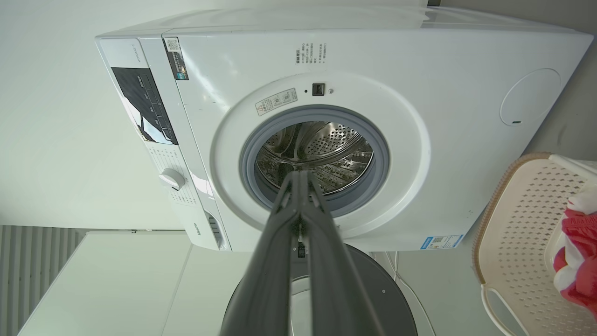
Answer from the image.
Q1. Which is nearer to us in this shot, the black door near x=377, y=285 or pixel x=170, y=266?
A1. The black door near x=377, y=285.

